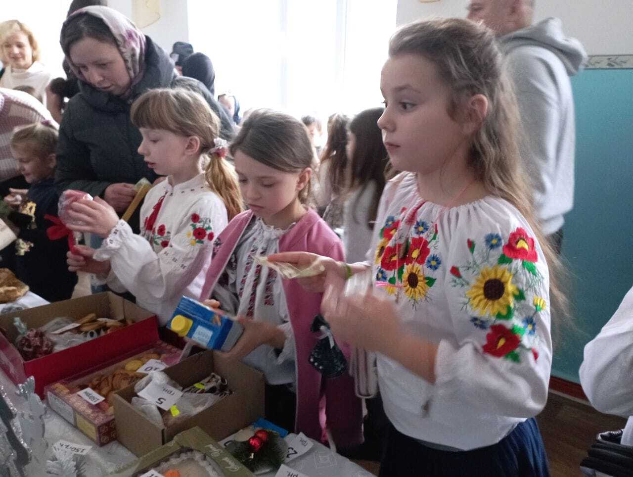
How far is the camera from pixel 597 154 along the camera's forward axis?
239cm

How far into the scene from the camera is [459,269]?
0.83 metres

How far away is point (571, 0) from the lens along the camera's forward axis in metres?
2.33

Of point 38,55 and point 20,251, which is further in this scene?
point 38,55

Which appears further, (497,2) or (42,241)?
(42,241)

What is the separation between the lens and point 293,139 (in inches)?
53.4

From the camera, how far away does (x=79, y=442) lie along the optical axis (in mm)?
1035

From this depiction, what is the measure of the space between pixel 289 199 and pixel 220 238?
0.92ft

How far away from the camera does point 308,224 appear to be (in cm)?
135

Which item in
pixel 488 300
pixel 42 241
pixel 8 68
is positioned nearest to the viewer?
pixel 488 300

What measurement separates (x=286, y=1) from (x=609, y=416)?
4.16 metres

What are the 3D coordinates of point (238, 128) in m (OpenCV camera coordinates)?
(-0.24, -0.34, 1.50)

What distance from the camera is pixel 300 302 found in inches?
49.8

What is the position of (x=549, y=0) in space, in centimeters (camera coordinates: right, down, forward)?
(113, -115, 239)

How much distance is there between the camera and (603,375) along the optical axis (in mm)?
937

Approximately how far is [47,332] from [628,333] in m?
1.41

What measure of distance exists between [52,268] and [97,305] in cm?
98

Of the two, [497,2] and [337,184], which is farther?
[337,184]

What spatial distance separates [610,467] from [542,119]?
46.7 inches

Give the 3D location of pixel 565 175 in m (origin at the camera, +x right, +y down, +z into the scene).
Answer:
(0.98, -0.25, 1.94)

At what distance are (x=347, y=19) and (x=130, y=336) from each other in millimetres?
3681

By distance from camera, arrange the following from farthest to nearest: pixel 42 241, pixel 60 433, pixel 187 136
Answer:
pixel 42 241
pixel 187 136
pixel 60 433

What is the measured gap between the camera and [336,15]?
4.29 meters
